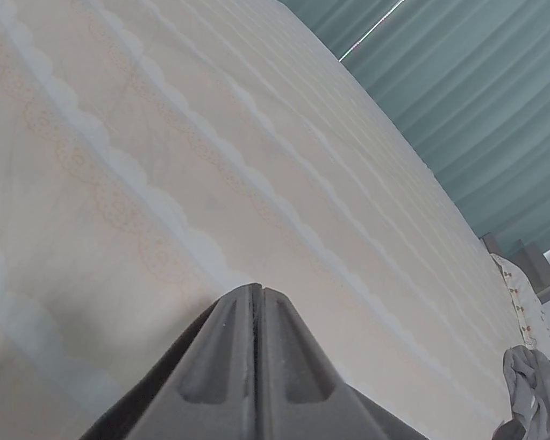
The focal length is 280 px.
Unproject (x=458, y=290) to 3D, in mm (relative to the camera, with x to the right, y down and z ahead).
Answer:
(318, 136, 447)

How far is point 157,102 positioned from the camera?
0.160m

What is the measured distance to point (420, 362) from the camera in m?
0.237

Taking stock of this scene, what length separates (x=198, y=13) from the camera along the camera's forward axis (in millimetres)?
278

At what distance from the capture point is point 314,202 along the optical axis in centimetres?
23.9

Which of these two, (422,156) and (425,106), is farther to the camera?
(422,156)

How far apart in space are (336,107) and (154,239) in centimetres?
45.0

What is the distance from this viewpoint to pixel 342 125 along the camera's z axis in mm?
430

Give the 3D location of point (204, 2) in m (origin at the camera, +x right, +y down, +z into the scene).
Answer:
(-0.103, -0.312, 0.316)

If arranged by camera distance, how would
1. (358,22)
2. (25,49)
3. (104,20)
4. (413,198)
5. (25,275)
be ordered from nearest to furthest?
1. (25,275)
2. (25,49)
3. (104,20)
4. (413,198)
5. (358,22)

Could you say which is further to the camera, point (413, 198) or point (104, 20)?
point (413, 198)

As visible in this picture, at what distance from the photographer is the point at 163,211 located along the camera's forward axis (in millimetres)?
131

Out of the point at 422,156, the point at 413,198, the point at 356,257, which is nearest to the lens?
the point at 356,257

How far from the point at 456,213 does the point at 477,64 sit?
28.30 inches

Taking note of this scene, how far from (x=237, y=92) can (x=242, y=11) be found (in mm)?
325

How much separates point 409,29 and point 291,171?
4.227 ft

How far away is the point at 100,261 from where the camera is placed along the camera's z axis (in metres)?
0.100

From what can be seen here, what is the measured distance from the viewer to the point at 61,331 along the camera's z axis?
0.261 feet

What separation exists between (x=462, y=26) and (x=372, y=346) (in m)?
1.430

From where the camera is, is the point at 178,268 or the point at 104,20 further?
the point at 104,20

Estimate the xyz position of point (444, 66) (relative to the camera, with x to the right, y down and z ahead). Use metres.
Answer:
(0.819, -0.673, 1.062)

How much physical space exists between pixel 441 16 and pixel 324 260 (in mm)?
1385

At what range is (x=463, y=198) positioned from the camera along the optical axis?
1.375m
